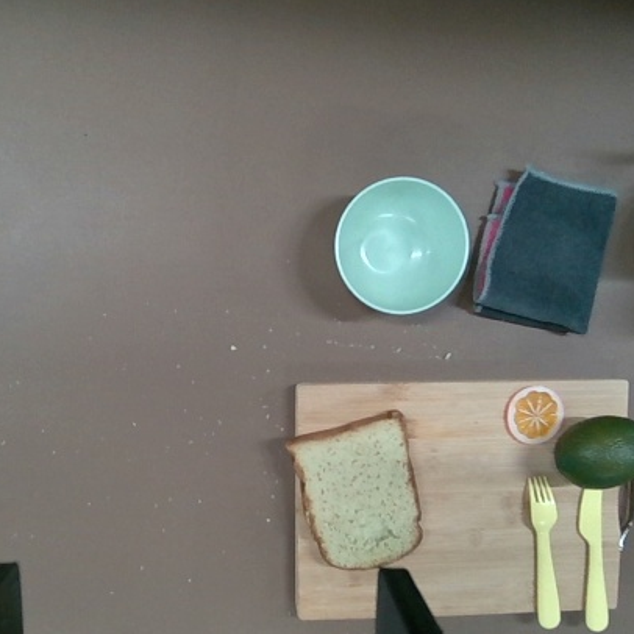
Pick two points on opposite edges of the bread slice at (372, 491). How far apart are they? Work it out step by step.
True span ≈ 10.5 cm
Endpoints: (305, 510), (412, 481)
Apparent span = sqrt((412 - 305)^2 + (510 - 481)^2) = 111 px
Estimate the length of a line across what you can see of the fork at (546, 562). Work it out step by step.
True span ≈ 15.6 cm
Endpoints: (541, 476), (551, 629)
Apparent span = sqrt((551 - 541)^2 + (629 - 476)^2) = 153 px
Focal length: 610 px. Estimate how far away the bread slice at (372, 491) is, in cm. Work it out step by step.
Depth = focal length * true span / apparent span = 610 * 10.5 / 111 = 57.7 cm
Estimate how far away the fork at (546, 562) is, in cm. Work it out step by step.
Depth = focal length * true span / apparent span = 610 * 15.6 / 153 = 62.2 cm
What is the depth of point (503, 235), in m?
0.570
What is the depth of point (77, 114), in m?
0.566
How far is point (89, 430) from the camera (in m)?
0.593
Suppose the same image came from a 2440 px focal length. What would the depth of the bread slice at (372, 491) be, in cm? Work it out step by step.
Depth = focal length * true span / apparent span = 2440 * 10.5 / 111 = 230.8 cm
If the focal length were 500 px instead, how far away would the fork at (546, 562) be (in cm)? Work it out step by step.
Depth = focal length * true span / apparent span = 500 * 15.6 / 153 = 51.0 cm
